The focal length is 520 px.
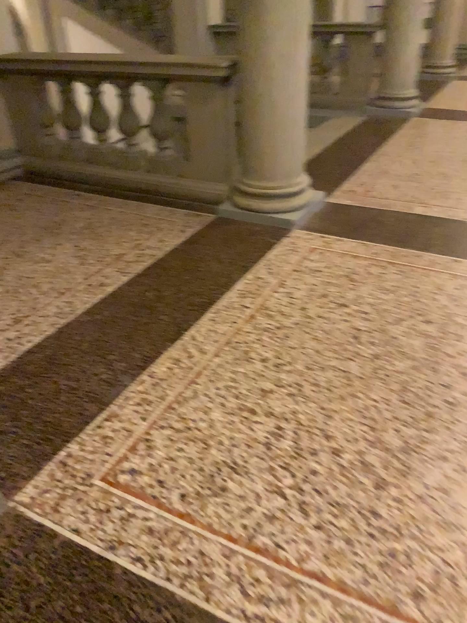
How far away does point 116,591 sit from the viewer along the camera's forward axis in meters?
1.26

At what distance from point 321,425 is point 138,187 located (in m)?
2.59

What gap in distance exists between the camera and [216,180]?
3424 mm

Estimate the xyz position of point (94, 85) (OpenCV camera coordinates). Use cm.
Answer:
(-97, -155, 367)

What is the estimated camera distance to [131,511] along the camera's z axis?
1.46 meters

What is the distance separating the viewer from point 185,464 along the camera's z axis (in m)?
1.59

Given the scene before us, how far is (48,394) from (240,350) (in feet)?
2.45

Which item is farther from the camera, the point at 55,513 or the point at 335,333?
the point at 335,333

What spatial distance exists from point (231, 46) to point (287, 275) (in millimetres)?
1374

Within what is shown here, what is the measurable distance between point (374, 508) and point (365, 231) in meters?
1.95

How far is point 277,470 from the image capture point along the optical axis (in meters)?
1.56

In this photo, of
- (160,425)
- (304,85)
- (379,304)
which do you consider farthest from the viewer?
(304,85)

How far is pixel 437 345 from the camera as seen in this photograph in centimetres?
208

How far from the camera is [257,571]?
4.24 ft

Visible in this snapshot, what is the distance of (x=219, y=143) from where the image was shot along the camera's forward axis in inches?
129

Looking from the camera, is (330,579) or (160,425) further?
(160,425)

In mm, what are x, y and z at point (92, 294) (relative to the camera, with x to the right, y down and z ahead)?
(-684, -50, 2533)

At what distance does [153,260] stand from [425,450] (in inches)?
68.7

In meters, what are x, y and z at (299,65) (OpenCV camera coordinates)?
(0.36, -1.27, 2.77)

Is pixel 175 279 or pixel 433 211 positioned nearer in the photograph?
pixel 175 279

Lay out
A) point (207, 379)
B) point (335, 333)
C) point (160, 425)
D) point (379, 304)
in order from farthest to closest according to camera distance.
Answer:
point (379, 304) → point (335, 333) → point (207, 379) → point (160, 425)

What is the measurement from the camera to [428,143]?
4.70 m

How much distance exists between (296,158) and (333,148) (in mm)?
1828
